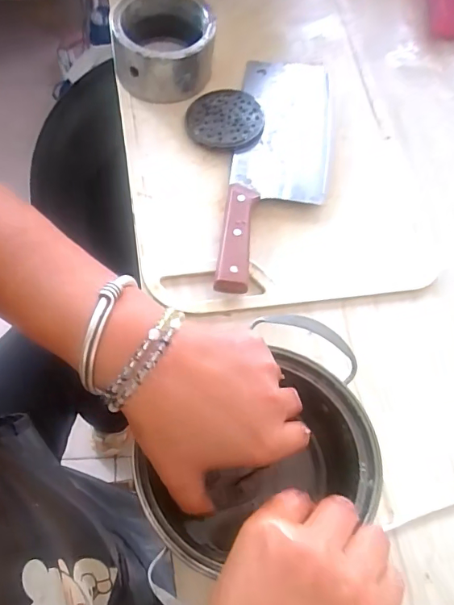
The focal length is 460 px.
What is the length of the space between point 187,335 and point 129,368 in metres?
0.039

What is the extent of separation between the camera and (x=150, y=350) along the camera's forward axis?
0.233 meters

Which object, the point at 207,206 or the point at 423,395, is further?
the point at 207,206

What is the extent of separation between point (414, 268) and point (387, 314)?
0.056m

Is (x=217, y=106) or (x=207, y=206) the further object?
(x=217, y=106)

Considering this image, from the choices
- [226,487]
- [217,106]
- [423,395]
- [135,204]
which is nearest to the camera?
[226,487]

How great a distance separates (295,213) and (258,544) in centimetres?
34.2

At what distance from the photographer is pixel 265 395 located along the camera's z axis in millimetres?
253

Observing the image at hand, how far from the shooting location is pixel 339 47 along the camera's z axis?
0.592 m

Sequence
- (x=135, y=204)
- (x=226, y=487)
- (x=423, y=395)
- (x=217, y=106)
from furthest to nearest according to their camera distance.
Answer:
(x=217, y=106)
(x=135, y=204)
(x=423, y=395)
(x=226, y=487)

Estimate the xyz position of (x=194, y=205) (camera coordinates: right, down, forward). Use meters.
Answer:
(-0.037, -0.086, 0.478)

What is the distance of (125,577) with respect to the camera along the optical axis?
349 millimetres

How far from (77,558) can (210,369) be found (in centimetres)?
21.5

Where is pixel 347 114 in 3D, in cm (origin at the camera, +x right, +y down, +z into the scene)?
(11.8, -18.3, 55.3)

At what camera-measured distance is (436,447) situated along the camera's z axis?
0.397 m

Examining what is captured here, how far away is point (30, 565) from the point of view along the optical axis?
0.246m

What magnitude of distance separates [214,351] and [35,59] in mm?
1556

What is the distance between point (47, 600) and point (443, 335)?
1.294ft

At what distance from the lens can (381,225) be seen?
1.609ft

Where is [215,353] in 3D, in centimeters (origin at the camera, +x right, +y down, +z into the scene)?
(-0.8, 3.2, 25.4)

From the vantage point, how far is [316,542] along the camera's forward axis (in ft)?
0.685

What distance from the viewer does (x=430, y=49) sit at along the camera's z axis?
24.29 inches
